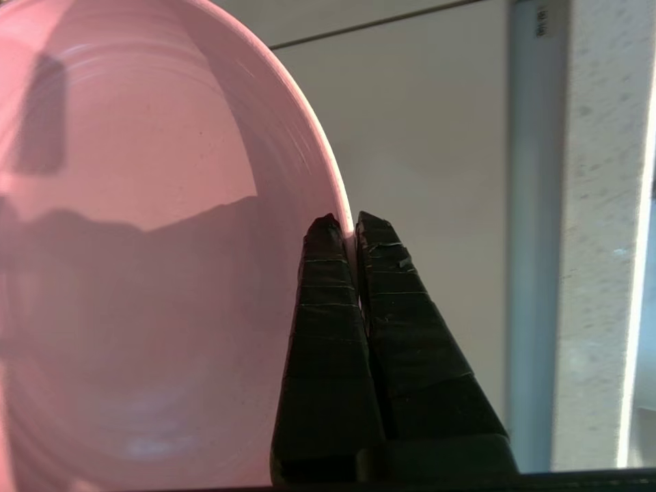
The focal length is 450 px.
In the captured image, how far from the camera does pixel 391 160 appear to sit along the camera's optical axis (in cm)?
31.3

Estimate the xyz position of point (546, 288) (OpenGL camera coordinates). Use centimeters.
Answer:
(13.4, -2.6, -27.5)

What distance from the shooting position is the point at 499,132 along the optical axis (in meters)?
0.267

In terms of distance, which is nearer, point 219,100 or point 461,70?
point 219,100

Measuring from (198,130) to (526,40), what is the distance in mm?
190

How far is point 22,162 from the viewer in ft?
0.621

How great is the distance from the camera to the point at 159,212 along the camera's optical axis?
17.9 cm

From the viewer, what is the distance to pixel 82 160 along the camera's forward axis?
186mm

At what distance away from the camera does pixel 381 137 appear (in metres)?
0.313

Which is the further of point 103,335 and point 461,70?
point 461,70

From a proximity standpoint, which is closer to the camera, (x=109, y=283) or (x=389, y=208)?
(x=109, y=283)

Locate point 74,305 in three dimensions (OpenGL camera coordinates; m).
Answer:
(-0.112, -0.026, -0.191)

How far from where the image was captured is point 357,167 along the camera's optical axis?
0.329 m

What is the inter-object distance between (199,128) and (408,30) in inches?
7.04

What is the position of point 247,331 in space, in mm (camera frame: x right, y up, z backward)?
(-30, -32, -166)

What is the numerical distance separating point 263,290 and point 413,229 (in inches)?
7.02

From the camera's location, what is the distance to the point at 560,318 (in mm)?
263

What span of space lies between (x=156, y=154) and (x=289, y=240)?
6.8 cm

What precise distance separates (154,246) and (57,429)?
0.091m

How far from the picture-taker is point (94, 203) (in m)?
0.188

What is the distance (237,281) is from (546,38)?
0.685 feet
